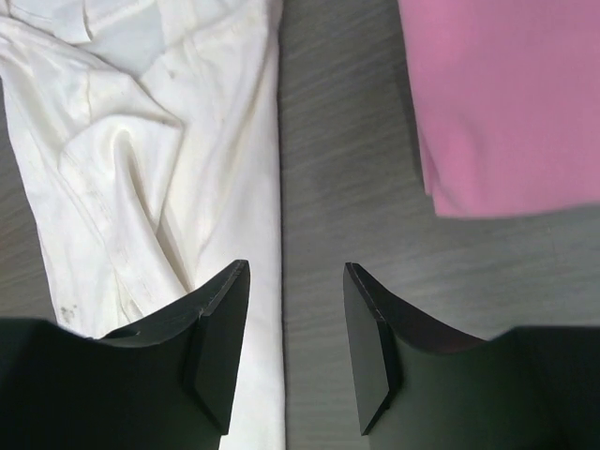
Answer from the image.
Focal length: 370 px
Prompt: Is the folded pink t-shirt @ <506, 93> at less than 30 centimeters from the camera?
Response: yes

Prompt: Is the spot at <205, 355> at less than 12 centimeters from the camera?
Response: yes

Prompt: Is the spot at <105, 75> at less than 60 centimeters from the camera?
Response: yes

